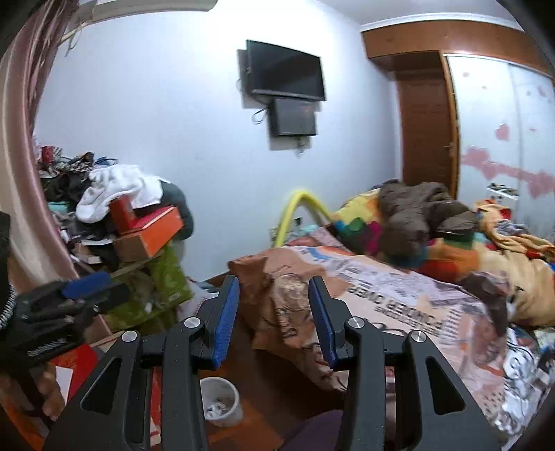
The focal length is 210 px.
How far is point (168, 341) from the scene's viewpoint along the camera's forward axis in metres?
0.062

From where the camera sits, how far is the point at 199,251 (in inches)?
53.71

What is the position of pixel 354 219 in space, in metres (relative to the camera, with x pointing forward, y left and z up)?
(1.050, -0.430, 0.053)

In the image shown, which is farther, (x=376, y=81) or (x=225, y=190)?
(x=376, y=81)

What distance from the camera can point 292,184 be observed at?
1.654 meters

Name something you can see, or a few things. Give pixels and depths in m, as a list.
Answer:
- white trash bin (222, 401): 0.673 m
- printed brown cover (382, 295): 0.568 m
- wall TV (284, 71): 1.237 m

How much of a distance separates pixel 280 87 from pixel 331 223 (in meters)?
1.006

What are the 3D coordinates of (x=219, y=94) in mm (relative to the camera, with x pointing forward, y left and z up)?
(1136, 329, 858)

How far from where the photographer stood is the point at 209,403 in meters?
0.648

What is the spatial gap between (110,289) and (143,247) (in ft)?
1.797

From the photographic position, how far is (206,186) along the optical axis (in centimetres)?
128.0

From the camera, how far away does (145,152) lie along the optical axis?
3.282ft

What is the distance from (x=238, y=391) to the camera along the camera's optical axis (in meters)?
0.732

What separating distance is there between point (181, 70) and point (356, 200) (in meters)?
1.311

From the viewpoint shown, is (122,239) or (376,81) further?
(376,81)

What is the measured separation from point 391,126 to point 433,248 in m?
2.570

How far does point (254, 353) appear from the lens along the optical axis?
0.933 m

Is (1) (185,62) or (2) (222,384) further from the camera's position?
(1) (185,62)
